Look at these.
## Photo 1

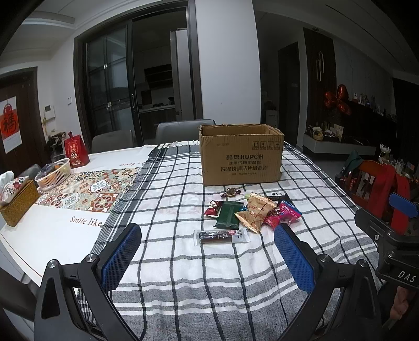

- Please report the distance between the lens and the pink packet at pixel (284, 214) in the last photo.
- About 12.0 inches.
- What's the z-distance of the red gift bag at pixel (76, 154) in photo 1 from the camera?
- About 27.3 inches.
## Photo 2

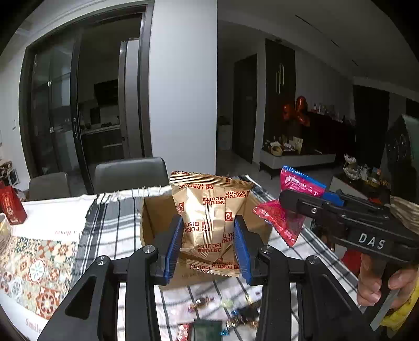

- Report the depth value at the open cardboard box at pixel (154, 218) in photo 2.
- About 13.8 inches.
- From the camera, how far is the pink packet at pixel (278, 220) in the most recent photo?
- About 5.6 inches.
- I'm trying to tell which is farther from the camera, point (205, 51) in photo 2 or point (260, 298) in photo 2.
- Point (205, 51) in photo 2.
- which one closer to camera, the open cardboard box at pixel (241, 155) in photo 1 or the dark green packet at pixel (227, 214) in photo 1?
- The dark green packet.
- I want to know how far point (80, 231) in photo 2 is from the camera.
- About 15.4 inches.
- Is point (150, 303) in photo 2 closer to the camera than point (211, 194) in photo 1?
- Yes.
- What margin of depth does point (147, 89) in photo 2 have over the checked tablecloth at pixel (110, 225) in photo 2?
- About 26.4 inches.
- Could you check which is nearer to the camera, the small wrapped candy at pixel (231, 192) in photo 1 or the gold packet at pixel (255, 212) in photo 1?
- The gold packet.
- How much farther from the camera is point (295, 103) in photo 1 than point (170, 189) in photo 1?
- About 79.2 inches.
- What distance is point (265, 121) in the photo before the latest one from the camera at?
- About 133.8 inches.
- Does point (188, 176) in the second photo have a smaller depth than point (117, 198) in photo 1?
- Yes.
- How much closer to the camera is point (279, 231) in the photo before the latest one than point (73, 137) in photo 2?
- 40.2 inches.
